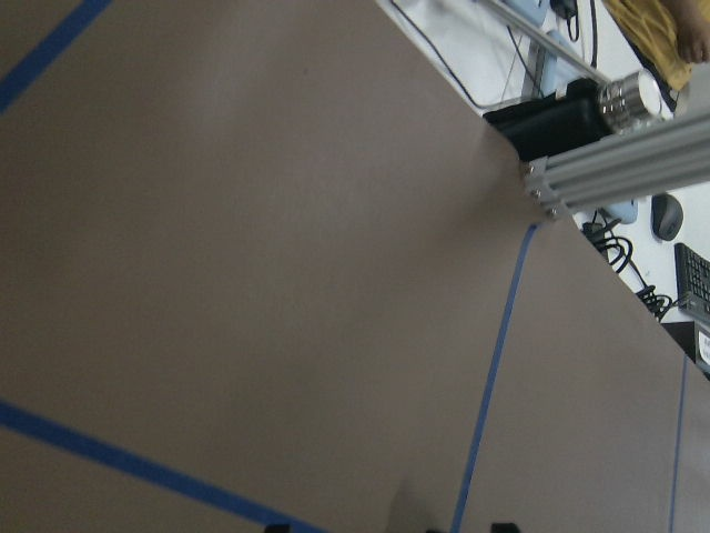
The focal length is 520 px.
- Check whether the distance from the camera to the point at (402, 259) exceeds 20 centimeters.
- yes
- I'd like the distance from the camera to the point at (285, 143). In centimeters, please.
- 35.2 centimeters
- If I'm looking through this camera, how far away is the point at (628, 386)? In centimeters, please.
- 60.7 centimeters
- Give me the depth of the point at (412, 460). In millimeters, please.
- 377 millimeters
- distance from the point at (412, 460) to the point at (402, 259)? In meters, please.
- 0.149 meters
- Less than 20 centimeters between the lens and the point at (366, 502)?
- no
